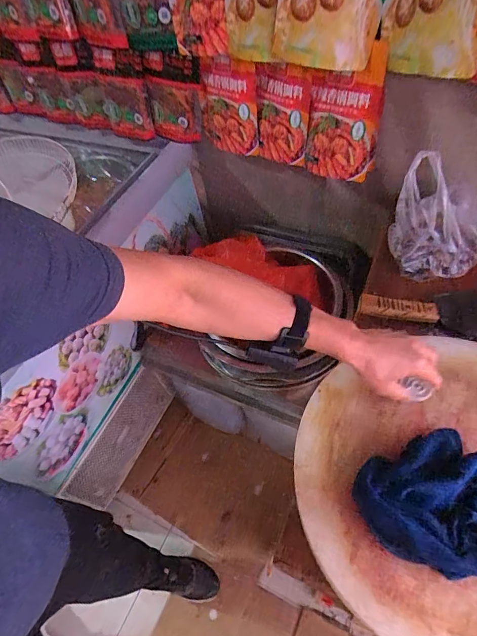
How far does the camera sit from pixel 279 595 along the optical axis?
42.77 inches

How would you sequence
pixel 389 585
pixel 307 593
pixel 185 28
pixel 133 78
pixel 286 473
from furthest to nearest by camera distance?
1. pixel 286 473
2. pixel 307 593
3. pixel 133 78
4. pixel 185 28
5. pixel 389 585

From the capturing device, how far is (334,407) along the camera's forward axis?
581 millimetres

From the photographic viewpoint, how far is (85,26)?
904 mm

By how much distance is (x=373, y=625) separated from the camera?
0.433 meters

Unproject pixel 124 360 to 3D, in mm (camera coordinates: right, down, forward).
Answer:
(-327, 123, 1109)

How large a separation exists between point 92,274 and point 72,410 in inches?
30.05

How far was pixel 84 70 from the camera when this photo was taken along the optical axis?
3.314 feet

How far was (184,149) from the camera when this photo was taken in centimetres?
107.6

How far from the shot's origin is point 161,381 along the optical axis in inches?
51.43

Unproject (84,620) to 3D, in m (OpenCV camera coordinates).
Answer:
(-0.435, 0.854, 1.091)

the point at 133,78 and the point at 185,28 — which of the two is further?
the point at 133,78

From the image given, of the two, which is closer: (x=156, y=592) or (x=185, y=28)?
(x=185, y=28)

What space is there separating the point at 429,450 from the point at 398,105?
0.659m

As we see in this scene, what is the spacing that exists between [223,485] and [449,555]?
3.147ft

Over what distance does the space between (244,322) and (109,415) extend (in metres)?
0.816

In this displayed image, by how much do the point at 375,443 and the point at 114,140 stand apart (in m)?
1.084

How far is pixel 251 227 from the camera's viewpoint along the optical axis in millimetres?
1161

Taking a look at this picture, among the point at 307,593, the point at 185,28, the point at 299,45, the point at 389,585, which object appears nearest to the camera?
the point at 389,585

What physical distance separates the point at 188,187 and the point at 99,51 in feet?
1.252

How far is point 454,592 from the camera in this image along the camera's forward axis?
0.445 meters

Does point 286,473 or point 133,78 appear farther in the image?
point 286,473

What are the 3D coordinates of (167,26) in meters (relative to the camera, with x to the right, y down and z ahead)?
(-0.153, -0.632, 0.837)
